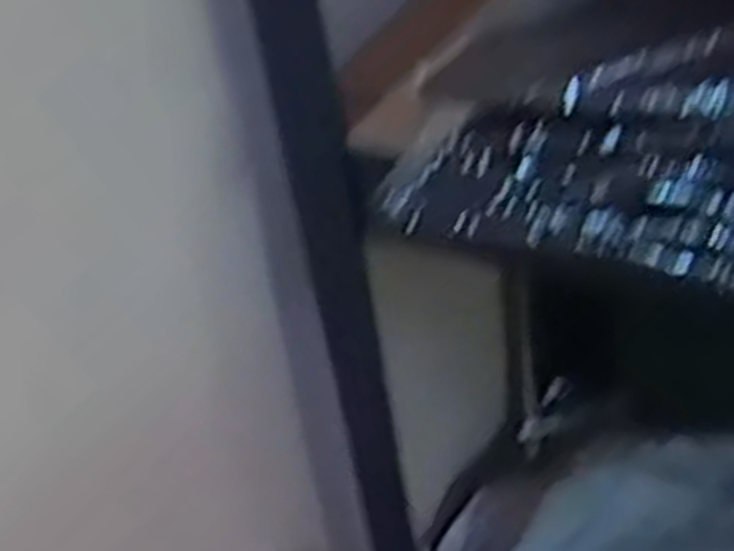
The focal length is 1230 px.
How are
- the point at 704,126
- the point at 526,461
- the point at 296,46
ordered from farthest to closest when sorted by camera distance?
the point at 526,461, the point at 296,46, the point at 704,126

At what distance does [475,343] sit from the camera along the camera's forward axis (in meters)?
1.011

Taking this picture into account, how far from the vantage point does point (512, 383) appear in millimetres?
1025

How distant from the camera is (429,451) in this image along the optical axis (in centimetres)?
105.1

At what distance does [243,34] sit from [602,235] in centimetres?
19.3

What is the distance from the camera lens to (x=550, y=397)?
1.011 m

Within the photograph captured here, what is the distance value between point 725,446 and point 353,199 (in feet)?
1.696

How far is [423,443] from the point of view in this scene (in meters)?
1.049

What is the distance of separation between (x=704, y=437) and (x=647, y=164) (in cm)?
60.4

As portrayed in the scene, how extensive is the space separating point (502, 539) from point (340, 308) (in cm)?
33.1

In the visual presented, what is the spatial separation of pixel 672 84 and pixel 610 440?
0.657 meters

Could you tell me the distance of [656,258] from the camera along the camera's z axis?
0.433 m

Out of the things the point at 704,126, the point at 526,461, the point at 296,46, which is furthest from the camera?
the point at 526,461

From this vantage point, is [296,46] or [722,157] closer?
[722,157]

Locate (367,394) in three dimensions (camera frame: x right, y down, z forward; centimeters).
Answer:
(0.1, 6.3, 64.9)

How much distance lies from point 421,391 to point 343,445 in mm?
355

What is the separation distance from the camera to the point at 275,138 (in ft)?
1.873

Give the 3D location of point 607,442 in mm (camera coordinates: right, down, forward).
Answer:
(202, 140, 1010)

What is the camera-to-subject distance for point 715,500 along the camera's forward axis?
0.914 m

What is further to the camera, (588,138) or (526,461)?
(526,461)

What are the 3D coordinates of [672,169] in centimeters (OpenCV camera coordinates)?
(10.5, -3.6, 41.6)

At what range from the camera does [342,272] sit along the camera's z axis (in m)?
0.603
